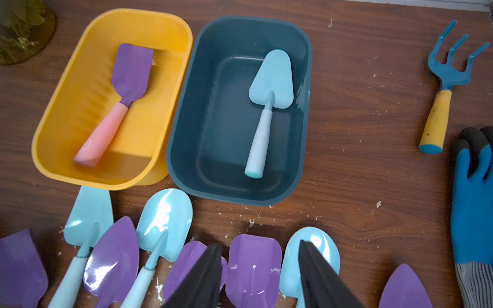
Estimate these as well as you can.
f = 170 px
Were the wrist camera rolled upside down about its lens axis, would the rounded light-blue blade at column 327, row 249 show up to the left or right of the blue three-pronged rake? right
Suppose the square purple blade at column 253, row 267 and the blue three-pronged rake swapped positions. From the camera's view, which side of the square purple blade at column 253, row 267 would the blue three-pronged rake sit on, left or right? left
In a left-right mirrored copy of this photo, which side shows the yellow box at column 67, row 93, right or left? right
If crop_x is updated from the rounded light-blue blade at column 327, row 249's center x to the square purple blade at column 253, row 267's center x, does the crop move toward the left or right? left
